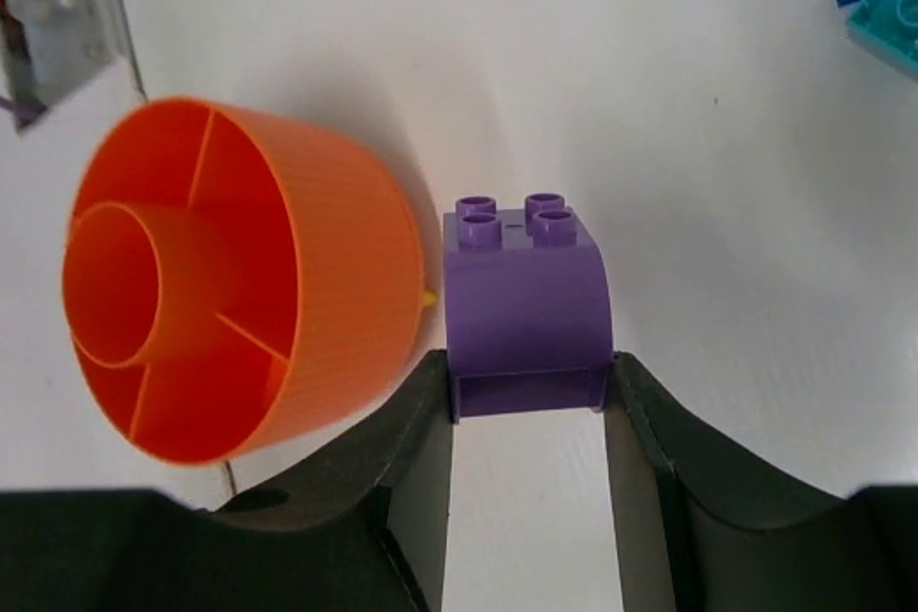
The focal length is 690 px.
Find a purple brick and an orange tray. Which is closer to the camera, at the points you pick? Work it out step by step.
Purple brick: pixel (528, 294), depth ≈ 13.3 cm
Orange tray: pixel (347, 280), depth ≈ 26.3 cm
Comparison: 13.3 < 26.3
Closer to the camera: purple brick
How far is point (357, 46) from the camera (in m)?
0.348
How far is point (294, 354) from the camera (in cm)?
24.3
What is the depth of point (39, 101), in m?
0.466
